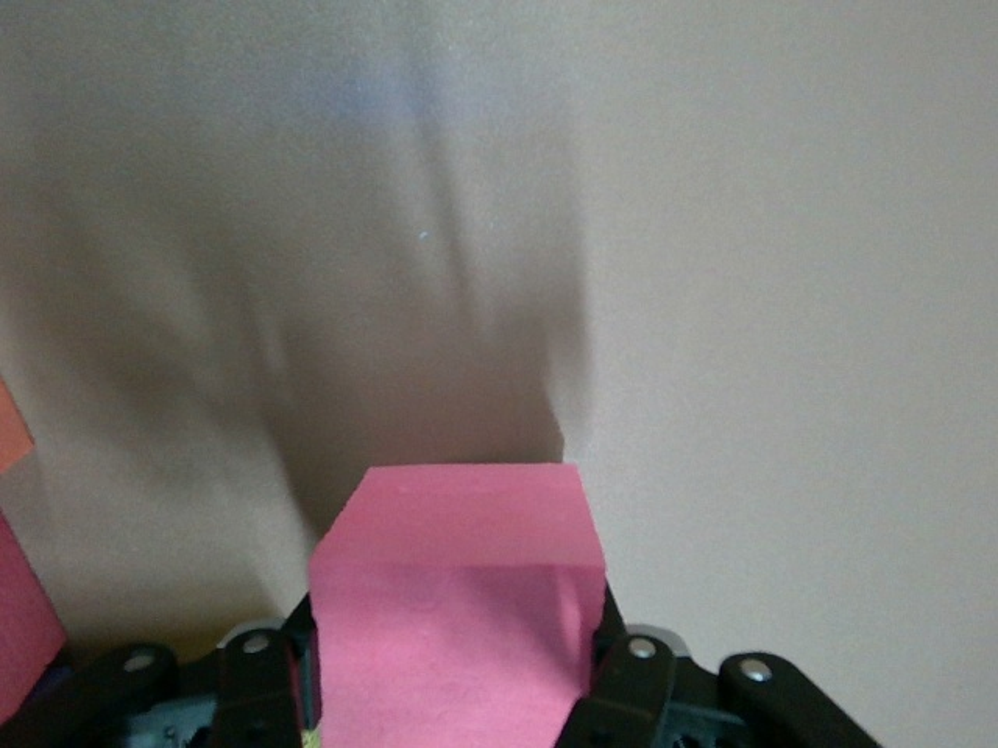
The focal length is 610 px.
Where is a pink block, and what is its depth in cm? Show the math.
Location: (459, 575)
Edges: (312, 606), (601, 606)
Size in the image = 601 − 312 = 289 px
Real size ≈ 5.6 cm
Distance = focal length × real size / size in the image = 610 × 5.6 / 289 = 11.8 cm
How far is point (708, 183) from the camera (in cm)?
15.9
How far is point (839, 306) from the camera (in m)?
0.177
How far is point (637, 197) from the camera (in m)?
0.157
